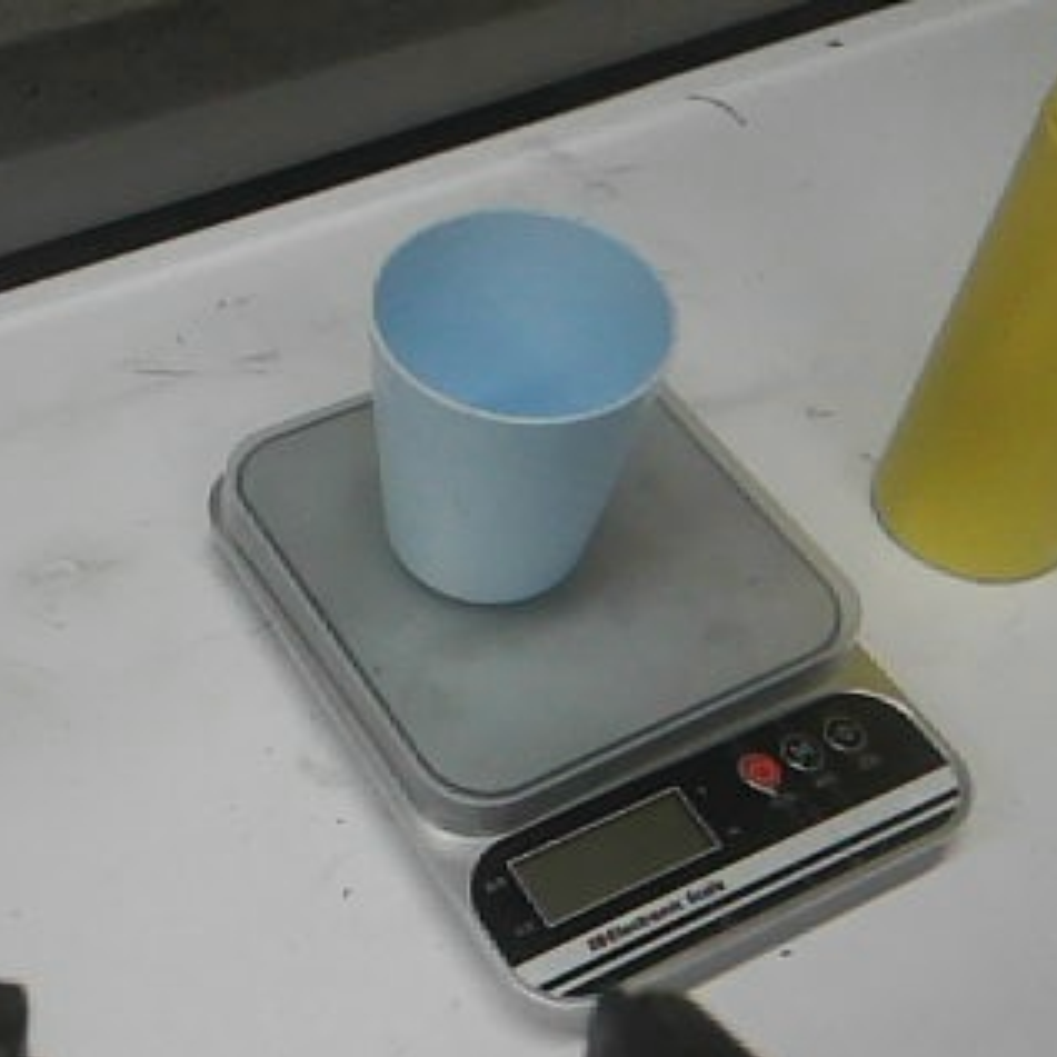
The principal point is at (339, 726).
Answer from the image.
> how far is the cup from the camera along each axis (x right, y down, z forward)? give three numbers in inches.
(1.9, -4.1, 17.0)
